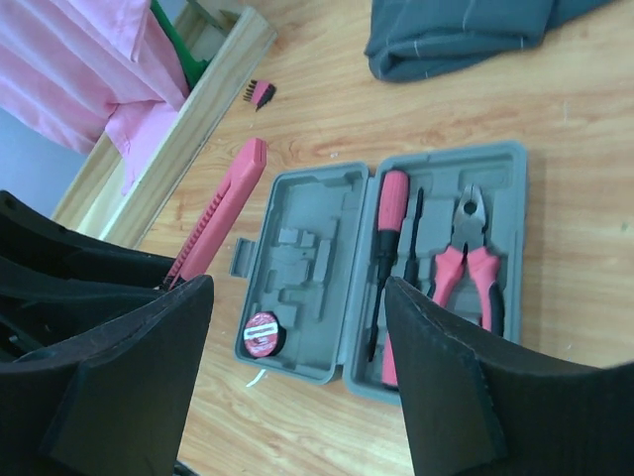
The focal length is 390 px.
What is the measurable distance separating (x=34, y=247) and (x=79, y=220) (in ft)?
1.915

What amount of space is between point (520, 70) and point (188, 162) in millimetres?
449

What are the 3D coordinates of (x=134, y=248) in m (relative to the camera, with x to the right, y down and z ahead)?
(-0.281, 0.020, 0.599)

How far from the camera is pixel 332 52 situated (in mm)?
479

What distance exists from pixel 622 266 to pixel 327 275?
8.54 inches

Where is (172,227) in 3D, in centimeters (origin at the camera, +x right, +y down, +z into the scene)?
(-20.5, -1.1, 56.0)

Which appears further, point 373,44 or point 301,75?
point 301,75

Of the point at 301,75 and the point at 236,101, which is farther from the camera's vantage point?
the point at 236,101

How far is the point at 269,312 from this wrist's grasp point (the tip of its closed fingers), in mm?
236

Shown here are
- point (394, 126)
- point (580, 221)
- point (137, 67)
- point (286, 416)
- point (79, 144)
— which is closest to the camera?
point (580, 221)

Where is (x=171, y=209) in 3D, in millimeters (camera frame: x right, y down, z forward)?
(-214, -39, 578)

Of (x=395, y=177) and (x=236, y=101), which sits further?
(x=236, y=101)

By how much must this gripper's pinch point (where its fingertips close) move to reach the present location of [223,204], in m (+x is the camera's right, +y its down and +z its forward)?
(-0.046, -0.037, 0.075)

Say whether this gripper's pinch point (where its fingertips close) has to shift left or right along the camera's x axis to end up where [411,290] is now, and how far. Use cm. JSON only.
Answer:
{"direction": "right", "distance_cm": 3.9}

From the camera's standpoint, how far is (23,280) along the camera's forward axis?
0.203m

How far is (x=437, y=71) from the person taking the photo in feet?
1.200

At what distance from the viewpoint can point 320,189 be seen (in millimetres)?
406

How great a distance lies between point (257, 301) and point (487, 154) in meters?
0.254

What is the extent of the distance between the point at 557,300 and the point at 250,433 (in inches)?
11.32

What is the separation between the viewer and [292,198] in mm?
427

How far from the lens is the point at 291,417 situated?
344mm

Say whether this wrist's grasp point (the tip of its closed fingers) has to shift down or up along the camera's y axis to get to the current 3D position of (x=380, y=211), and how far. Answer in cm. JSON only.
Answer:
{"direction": "up", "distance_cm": 4.0}

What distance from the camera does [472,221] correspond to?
285 mm

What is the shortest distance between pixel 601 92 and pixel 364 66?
0.775 ft

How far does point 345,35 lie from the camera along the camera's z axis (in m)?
0.474

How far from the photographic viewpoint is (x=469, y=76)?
352mm

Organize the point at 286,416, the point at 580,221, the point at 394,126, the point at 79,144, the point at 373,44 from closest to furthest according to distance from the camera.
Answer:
1. the point at 580,221
2. the point at 286,416
3. the point at 394,126
4. the point at 373,44
5. the point at 79,144
